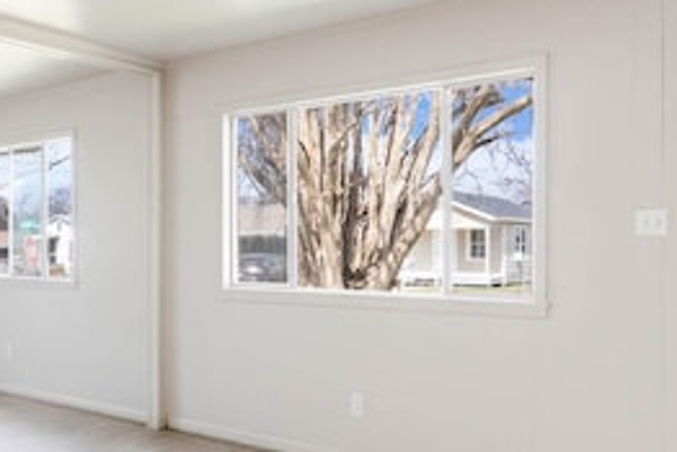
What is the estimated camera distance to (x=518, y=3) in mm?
4233

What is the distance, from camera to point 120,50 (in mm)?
4999

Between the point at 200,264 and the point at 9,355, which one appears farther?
the point at 9,355

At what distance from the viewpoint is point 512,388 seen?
4.17 meters

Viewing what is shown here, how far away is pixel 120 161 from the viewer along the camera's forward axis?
18.5ft

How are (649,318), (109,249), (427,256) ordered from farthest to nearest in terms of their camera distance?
1. (109,249)
2. (427,256)
3. (649,318)

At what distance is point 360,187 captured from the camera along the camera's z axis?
4.92m

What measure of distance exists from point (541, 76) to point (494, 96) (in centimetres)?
29

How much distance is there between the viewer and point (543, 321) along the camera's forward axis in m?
4.12

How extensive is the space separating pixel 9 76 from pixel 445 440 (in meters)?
3.90

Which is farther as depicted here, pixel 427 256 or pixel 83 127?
pixel 83 127

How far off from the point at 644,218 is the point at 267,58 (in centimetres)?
230

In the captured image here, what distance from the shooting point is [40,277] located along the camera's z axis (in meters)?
6.19

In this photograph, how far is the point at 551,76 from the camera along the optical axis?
4143 millimetres

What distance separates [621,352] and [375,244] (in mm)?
1423

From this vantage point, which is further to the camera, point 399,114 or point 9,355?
point 9,355

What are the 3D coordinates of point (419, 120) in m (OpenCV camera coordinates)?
(0.41, -0.58, 4.67)

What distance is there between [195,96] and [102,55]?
2.29 ft

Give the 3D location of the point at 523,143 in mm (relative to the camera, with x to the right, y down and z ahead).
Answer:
(874, -404, 4312)

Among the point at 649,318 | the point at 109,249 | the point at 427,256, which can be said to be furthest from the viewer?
the point at 109,249

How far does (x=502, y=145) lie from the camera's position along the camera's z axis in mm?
4376

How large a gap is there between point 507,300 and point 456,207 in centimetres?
56

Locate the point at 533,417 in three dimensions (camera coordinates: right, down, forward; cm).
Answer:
(90, 93, 411)
